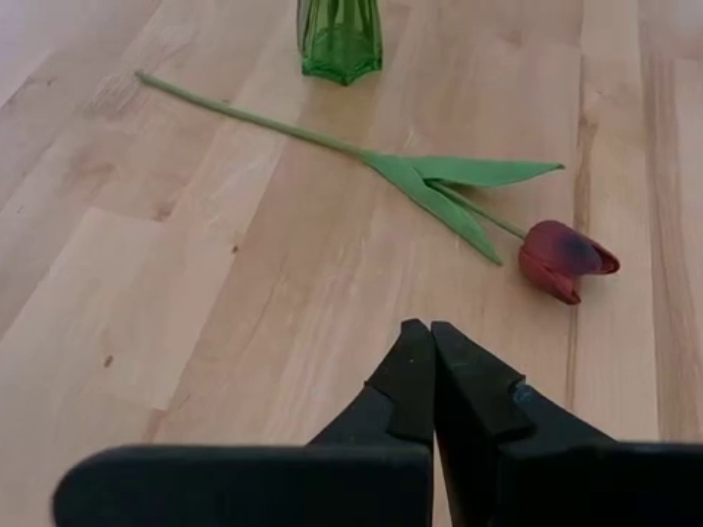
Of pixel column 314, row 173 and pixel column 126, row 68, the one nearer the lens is pixel column 314, row 173.
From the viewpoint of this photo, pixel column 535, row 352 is 9.6 in away.
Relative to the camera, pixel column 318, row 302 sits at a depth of 10.2 in.
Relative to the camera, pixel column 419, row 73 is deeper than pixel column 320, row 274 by 3.2 in.
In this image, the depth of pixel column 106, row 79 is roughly 13.5 in.
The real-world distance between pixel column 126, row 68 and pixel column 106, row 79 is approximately 0.7 in.
